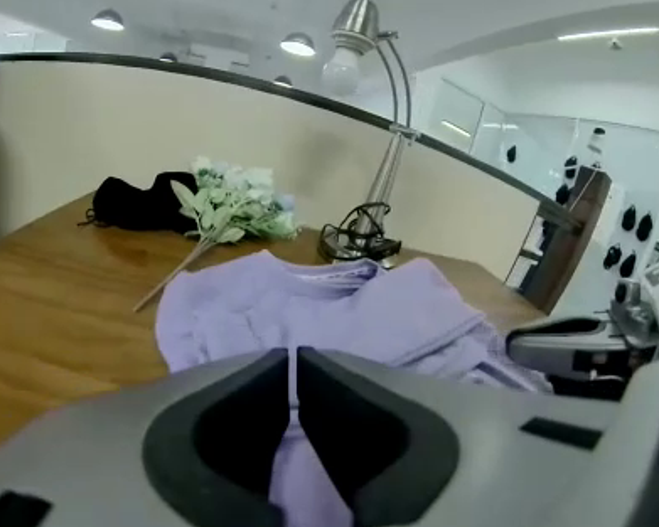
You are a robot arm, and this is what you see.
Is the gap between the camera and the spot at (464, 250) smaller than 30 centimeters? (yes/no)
no

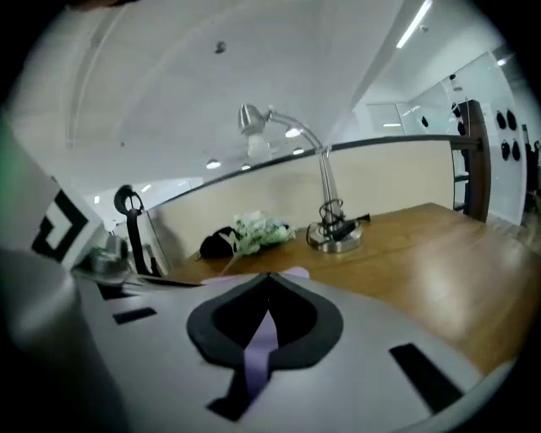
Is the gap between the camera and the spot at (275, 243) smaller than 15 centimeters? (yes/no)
no

